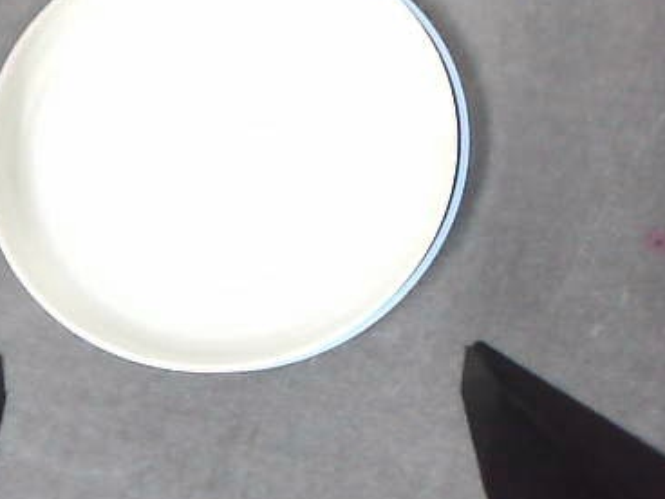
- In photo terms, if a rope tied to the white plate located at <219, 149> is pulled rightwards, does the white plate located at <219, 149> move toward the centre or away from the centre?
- toward the centre
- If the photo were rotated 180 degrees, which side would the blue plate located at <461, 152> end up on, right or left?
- left
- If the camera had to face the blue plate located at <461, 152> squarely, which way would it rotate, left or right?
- right
